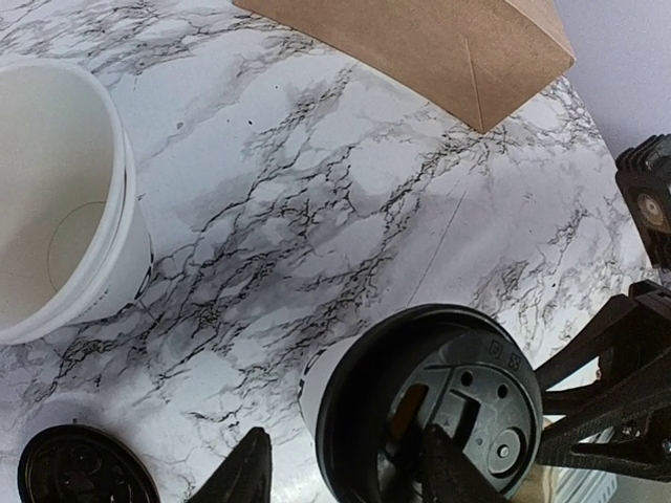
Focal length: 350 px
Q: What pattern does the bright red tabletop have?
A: The tabletop is not red; it is white with dark marbling.
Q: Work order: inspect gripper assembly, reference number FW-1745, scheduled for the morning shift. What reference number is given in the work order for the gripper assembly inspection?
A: FW-1745
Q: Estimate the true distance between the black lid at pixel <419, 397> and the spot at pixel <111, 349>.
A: Approximately 17cm.
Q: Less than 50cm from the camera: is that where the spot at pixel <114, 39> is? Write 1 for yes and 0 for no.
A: 1
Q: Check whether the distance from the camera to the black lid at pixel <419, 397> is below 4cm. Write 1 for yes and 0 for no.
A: 0
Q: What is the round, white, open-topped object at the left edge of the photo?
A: It is an empty white cup or tub.
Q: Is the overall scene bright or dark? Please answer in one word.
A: Bright
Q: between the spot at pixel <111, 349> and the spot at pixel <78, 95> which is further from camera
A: The spot at pixel <111, 349>.
